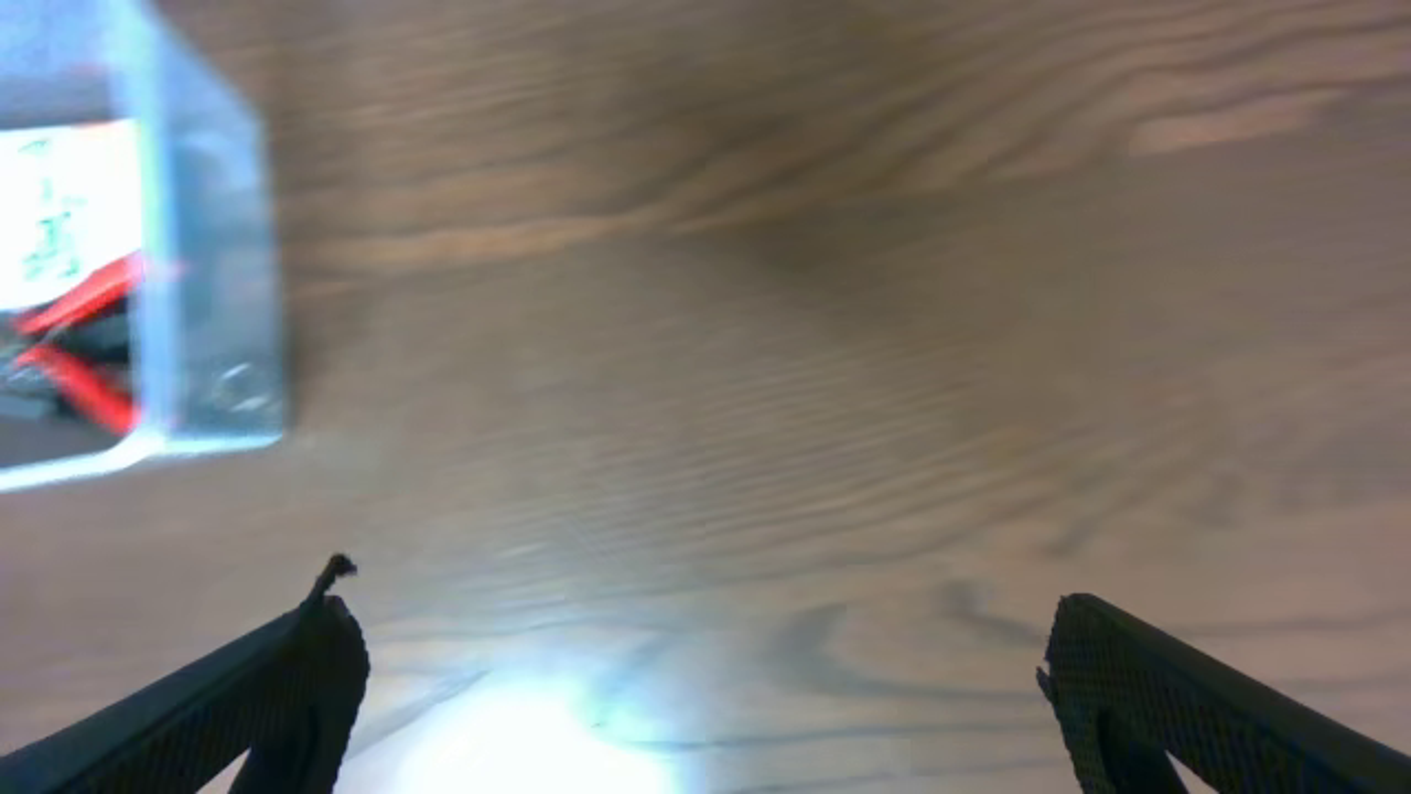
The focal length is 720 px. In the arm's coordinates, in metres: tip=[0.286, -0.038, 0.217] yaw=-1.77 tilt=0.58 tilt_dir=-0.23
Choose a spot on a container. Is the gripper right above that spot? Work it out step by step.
Container: pixel (188, 199)
Where the gripper would land: (691, 550)
Error right in the picture ~ -0.185 m
Error up in the picture ~ 0.130 m
Picture right, in the arm's axes = (cos(yaw), sin(yaw)) = (cos(-1.77), sin(-1.77)) = (-0.198, -0.980)
Picture up, in the arm's axes = (-sin(yaw), cos(yaw)) = (0.980, -0.198)
Move = error right * picture right + error up * picture up = -0.185 * (-0.198, -0.980) + 0.130 * (0.980, -0.198) = (0.164, 0.156) m
Target = tip + move = (0.286, -0.038) + (0.164, 0.156) = (0.450, 0.118) m
Length of the move = sqrt(0.164**2 + 0.156**2) = 0.226 m
Lined up (within 0.02 m)? 0.226 >= 0.02, so no
